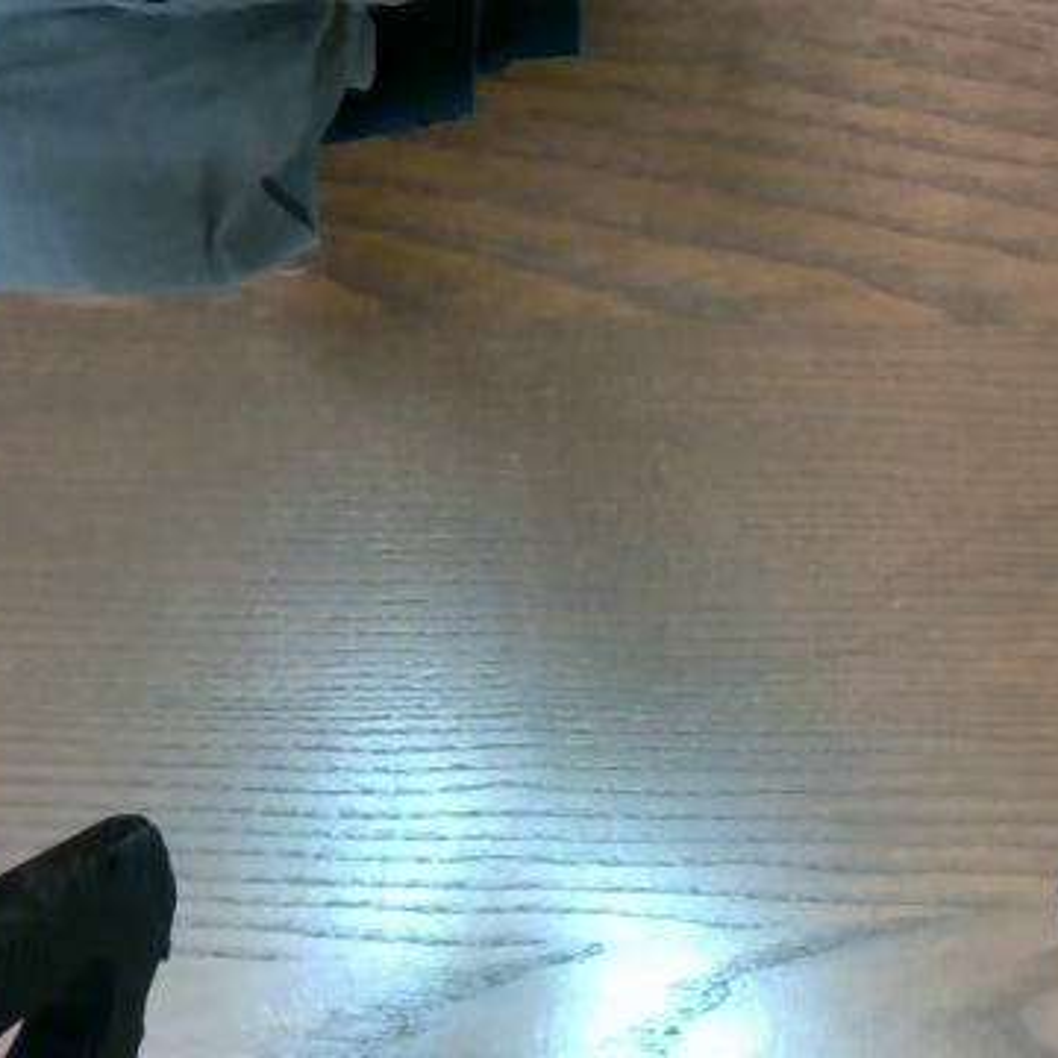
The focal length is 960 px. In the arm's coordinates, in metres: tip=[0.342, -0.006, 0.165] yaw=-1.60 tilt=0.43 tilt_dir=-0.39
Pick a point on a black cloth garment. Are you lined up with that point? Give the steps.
Black cloth garment: pixel (462, 54)
Spot straight below the gripper: (523, 614)
Gap right in the image ≈ -0.017 m
Gap up in the image ≈ 0.123 m
Image right, in the arm's axes = (cos(yaw), sin(yaw)) = (cos(-1.60), sin(-1.60)) = (-0.029, -1.000)
Image up, in the arm's axes = (-sin(yaw), cos(yaw)) = (1.000, -0.029)
Move = gap right × image right + gap up × image up = -0.017 × (-0.029, -1.000) + 0.123 × (1.000, -0.029) = (0.123, 0.013) m
Target = tip + move = (0.342, -0.006) + (0.123, 0.013) = (0.465, 0.007) m
Distance to move = √(0.123² + 0.013²) = 0.124 m
Lined up (within 0.02 m)? 0.124 ≥ 0.02, so no
